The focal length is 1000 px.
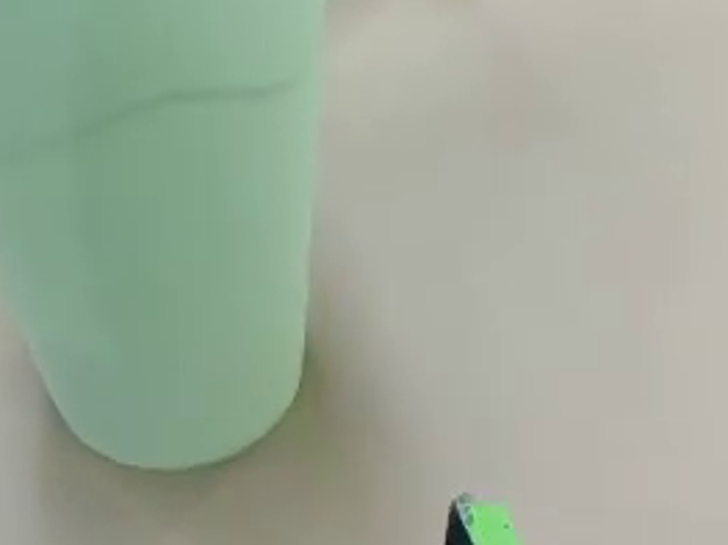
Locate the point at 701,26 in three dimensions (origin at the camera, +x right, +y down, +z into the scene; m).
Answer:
(0.134, -0.092, 0.370)

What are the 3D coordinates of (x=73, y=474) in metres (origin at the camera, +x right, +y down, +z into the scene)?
(-0.070, 0.050, 0.235)

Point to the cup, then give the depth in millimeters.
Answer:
[109, 62], 140 millimeters

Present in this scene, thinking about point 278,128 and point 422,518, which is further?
point 422,518

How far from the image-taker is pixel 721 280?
28.2 cm

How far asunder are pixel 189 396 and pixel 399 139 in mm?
137

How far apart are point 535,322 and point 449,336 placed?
0.02 metres

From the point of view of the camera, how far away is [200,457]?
23.6cm

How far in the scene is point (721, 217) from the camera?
0.984 feet

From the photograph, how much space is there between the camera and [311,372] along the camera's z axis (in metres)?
0.26

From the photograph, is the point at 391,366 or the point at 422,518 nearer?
the point at 422,518

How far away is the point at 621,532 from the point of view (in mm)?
229

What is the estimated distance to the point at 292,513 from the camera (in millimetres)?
231

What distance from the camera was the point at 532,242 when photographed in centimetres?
29.2

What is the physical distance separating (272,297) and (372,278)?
7.9cm

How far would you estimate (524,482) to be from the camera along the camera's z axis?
0.24 meters

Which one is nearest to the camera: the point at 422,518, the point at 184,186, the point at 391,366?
the point at 184,186

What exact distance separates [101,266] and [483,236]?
5.65 inches
